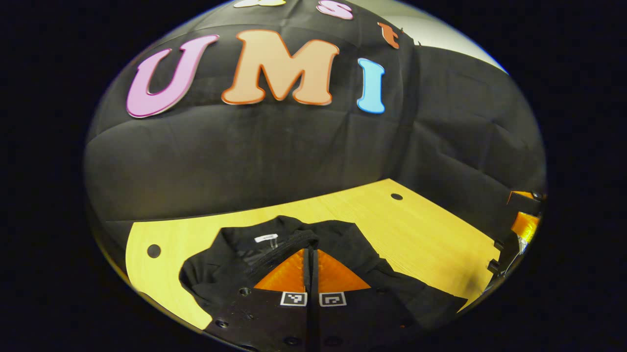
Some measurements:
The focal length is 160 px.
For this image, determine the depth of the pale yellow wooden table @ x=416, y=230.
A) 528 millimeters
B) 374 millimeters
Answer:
B)
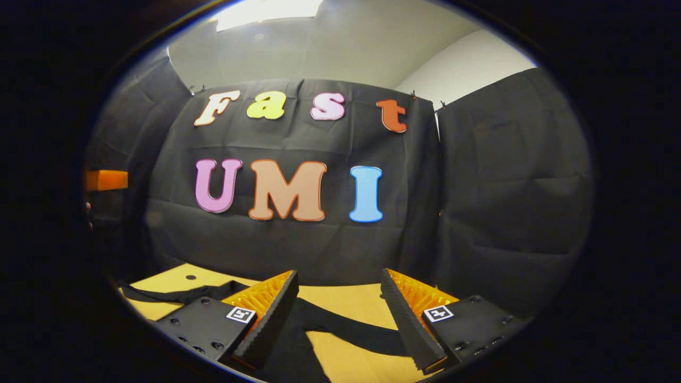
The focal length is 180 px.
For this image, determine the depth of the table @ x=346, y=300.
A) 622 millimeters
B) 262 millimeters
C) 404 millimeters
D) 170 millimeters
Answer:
A)
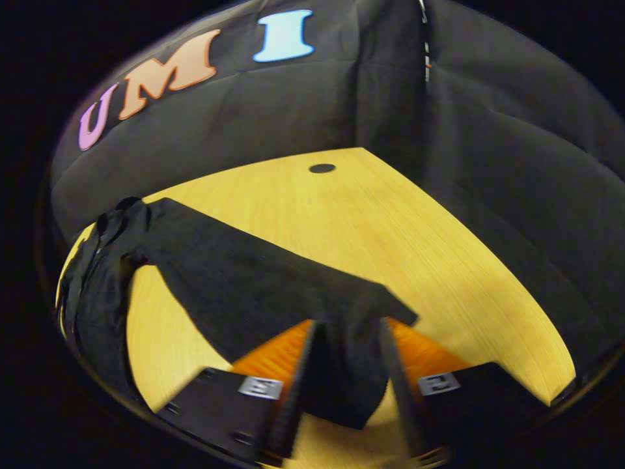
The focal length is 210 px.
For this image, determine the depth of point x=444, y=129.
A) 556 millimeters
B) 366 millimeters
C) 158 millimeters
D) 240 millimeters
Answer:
A)
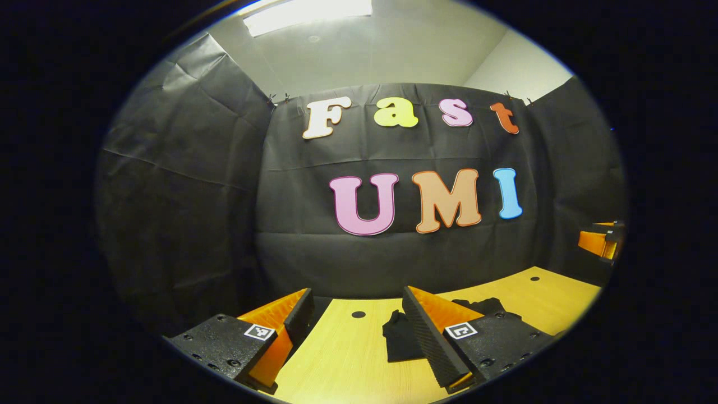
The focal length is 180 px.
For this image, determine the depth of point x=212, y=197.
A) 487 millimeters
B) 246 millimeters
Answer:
A)
